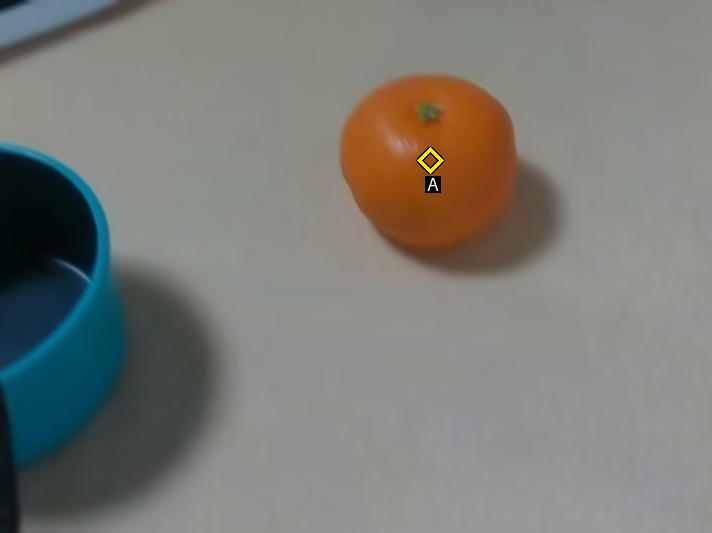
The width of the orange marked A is 0.07 m.
